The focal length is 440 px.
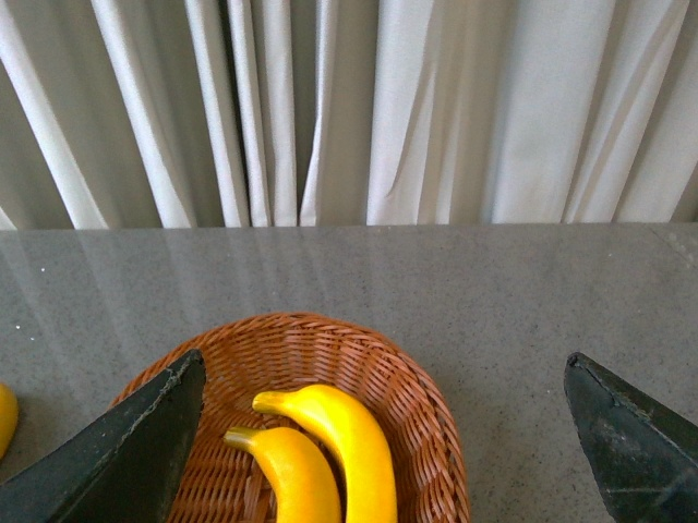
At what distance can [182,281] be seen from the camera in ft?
1.76

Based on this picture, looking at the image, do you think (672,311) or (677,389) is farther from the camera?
(672,311)

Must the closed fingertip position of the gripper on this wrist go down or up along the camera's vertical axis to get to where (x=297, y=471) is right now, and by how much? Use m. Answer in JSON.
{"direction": "down", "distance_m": 0.108}

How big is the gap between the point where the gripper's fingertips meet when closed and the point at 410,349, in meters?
0.34

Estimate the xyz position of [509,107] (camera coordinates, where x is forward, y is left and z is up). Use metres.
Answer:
(0.552, -0.206, 0.203)

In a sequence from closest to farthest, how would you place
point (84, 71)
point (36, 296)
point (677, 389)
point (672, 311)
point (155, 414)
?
point (155, 414)
point (677, 389)
point (672, 311)
point (36, 296)
point (84, 71)

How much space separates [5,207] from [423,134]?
0.62 m

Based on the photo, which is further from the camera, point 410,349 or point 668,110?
point 668,110

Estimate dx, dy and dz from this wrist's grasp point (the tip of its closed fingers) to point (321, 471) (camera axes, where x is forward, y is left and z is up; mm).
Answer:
(178, 26, -110)

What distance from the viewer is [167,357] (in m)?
0.34

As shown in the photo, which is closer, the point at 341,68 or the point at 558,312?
the point at 558,312

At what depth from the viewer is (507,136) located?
1.878ft

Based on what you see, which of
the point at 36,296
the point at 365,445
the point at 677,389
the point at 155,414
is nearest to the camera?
the point at 155,414

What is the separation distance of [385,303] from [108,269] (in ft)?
1.20

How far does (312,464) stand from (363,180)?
17.39 inches

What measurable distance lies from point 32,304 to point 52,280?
0.160ft

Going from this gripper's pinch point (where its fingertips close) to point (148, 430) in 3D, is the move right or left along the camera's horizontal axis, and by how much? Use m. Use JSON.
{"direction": "left", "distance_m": 0.042}

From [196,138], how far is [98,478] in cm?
61.5

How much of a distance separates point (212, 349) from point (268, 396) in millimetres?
62

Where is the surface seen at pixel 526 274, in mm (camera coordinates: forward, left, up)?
(537, -220, -10)

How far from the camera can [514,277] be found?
53.3 centimetres

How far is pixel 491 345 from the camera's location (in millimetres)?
433

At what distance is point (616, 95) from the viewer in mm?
522

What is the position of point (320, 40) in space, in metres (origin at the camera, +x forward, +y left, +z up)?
(0.504, 0.033, 0.264)

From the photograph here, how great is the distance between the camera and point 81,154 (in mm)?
597

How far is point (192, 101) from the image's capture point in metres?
0.58

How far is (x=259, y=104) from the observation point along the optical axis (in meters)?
0.55
